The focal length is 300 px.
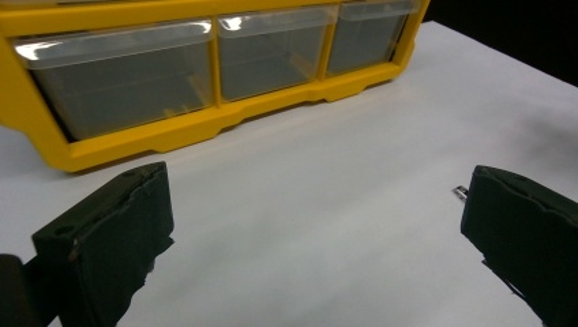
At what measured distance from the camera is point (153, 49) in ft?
0.661

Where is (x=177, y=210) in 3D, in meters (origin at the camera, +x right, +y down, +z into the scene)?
(-0.084, 0.035, 0.224)

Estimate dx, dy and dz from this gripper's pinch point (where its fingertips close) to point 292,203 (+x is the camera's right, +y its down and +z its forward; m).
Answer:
(-0.007, 0.025, 0.127)

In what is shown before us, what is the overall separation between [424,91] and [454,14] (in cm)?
63.7

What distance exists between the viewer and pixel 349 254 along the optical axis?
21.5cm

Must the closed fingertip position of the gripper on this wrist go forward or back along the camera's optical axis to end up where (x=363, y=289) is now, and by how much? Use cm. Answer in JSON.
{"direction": "forward", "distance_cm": 8.5}

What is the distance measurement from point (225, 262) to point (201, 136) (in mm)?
123

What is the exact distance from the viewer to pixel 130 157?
255mm

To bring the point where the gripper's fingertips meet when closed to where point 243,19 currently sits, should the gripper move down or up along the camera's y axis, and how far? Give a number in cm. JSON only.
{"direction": "up", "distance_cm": 11.8}

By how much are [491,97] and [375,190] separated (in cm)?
26.8

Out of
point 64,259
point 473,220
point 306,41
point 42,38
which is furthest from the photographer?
point 306,41

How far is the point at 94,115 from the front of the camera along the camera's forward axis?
0.729 ft

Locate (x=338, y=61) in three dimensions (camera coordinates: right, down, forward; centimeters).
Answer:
(5.5, -11.3, 32.7)

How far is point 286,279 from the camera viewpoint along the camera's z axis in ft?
0.645

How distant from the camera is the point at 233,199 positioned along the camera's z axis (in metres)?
0.237

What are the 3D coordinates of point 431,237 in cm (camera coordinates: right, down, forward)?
(11.3, 5.9, 23.3)

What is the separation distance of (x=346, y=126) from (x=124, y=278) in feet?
0.918

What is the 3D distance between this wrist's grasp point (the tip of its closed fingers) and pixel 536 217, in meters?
0.066

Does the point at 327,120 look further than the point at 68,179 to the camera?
Yes

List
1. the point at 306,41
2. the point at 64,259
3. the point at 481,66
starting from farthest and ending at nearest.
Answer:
the point at 481,66 → the point at 306,41 → the point at 64,259

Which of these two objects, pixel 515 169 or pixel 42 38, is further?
pixel 515 169

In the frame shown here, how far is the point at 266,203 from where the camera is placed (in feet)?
0.781

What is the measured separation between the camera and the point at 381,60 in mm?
369

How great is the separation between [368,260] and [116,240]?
7.25 inches

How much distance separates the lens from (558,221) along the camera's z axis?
63 mm

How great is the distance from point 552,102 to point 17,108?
0.580 metres
